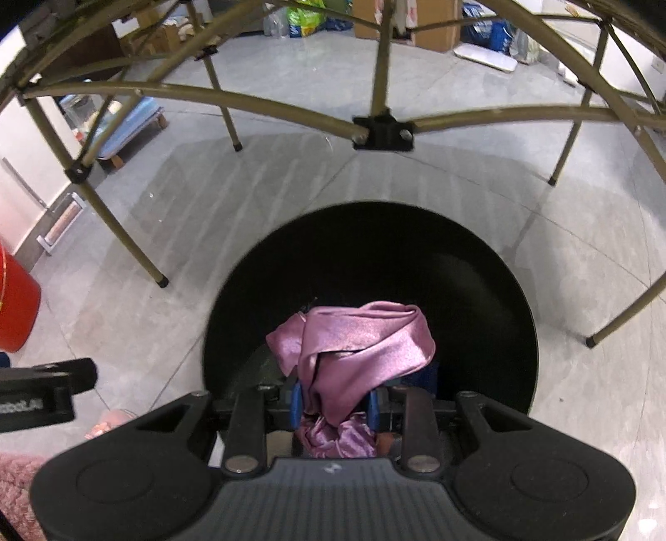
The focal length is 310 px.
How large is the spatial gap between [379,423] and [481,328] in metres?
0.188

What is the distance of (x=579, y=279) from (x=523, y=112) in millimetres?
486

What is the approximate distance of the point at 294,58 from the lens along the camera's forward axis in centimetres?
111.1

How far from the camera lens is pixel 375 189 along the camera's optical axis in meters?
0.620

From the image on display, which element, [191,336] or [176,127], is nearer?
[191,336]

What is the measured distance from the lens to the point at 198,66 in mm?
1278

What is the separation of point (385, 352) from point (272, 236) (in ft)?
0.471

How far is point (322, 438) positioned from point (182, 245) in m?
0.604

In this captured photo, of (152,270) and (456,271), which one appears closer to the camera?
(456,271)

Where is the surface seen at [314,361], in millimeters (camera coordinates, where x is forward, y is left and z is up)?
(115, 8, -23)

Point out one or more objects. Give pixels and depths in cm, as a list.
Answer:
- black bin (478, 266): 21.9 cm
- purple cloth (354, 337): 11.6 cm

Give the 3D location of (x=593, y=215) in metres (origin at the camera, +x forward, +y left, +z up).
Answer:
(0.555, -0.655, 0.215)

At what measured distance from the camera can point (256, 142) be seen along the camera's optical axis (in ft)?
2.467

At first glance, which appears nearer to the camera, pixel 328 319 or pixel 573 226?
pixel 328 319

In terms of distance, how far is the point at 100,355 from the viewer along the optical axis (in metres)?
0.499

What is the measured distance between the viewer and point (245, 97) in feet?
0.643

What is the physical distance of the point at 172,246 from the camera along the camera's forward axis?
23.77 inches

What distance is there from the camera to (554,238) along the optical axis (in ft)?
1.741
